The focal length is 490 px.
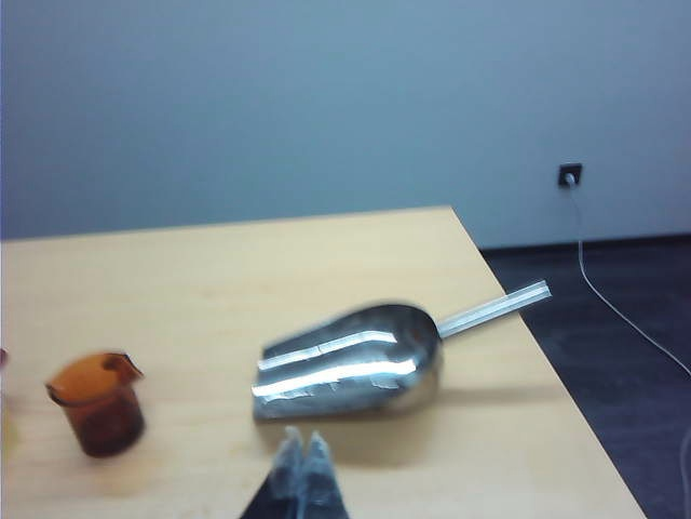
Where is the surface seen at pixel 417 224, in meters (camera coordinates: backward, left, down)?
(-0.724, -0.097, -0.049)

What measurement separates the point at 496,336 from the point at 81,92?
1619 mm

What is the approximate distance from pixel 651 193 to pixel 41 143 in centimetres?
233.2

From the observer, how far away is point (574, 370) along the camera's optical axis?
60.84 inches

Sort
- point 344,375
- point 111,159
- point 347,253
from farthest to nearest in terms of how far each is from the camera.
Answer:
point 111,159 > point 347,253 > point 344,375

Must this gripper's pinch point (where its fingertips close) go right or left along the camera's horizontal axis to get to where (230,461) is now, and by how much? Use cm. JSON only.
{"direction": "left", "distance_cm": 8.4}

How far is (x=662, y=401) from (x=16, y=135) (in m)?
2.176

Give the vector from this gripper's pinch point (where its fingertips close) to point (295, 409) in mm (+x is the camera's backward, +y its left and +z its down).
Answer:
(-301, 37, 85)

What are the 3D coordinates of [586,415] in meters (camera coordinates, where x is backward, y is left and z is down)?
(-1.384, -0.659, 0.442)

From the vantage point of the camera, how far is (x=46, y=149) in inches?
65.87

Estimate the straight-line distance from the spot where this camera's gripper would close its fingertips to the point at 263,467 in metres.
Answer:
0.306

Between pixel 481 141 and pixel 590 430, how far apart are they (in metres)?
1.606

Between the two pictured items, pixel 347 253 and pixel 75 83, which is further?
pixel 75 83

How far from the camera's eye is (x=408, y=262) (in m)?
0.628

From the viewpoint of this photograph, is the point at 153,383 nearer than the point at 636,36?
Yes

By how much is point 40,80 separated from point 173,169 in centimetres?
47.1

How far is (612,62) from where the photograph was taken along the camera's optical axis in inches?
69.38

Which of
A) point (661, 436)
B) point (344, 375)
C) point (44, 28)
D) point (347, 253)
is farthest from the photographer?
point (44, 28)

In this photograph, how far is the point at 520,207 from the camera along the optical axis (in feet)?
6.630

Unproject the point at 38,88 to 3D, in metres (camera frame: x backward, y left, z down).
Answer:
(-1.571, 1.001, -0.541)

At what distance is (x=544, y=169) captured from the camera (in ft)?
6.395

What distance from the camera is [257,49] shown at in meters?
1.587

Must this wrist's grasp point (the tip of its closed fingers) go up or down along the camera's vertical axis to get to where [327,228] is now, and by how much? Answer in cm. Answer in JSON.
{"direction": "up", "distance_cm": 8.0}

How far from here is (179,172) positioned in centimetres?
176.3

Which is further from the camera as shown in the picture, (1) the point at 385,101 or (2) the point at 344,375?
(1) the point at 385,101

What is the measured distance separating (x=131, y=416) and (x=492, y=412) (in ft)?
0.952

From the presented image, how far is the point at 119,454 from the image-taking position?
0.387m
